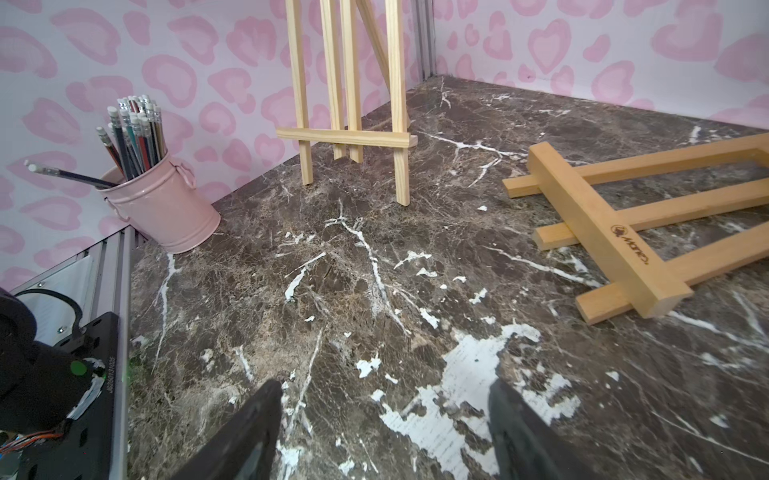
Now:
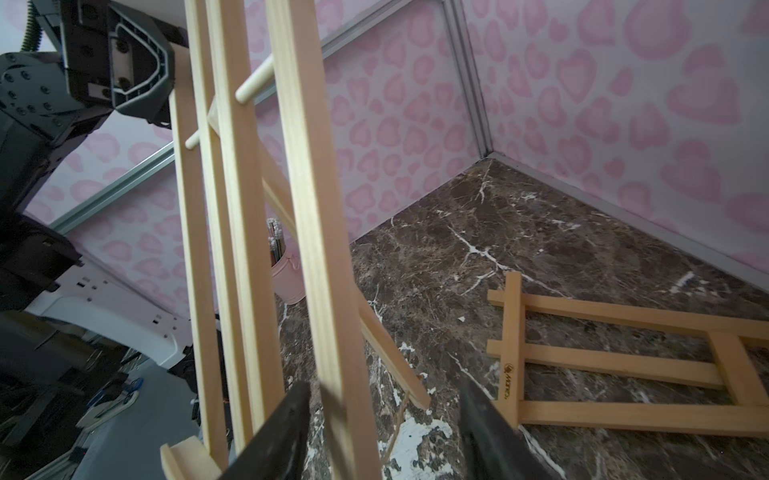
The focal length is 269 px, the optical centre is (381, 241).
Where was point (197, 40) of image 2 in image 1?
out of view
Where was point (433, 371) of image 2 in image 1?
[471, 270]
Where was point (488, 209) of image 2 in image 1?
[460, 111]
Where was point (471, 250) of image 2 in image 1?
[459, 146]
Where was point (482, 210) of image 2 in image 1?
[454, 113]
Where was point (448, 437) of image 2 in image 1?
[538, 340]
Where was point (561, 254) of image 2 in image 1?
[566, 133]
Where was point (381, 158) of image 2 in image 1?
[315, 53]
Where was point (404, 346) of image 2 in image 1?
[412, 255]
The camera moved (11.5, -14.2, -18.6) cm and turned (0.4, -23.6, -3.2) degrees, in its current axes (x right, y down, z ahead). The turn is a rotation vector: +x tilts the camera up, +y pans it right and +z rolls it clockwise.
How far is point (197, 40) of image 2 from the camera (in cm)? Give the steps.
Same point in image 1: out of view, so can't triangulate
Estimated depth ≈ 13.1 cm
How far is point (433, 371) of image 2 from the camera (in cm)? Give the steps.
Same point in image 1: (471, 270)
Lens distortion: small, but non-square pixels can throw off triangulation
Estimated depth ≈ 40.0 cm
